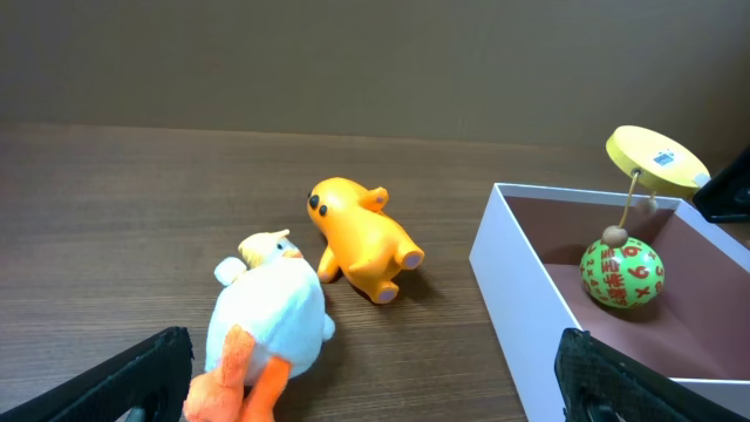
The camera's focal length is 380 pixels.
1. Suppose the orange toy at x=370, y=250 stays put and the green ball gets nudged toward it. Seen from the camera, does the green ball slide right or left?
(A) left (B) right
(A)
2. Sweeping across the picture rightward, which of the green ball or the orange toy gets touched last?
(A) the green ball (B) the orange toy
(A)
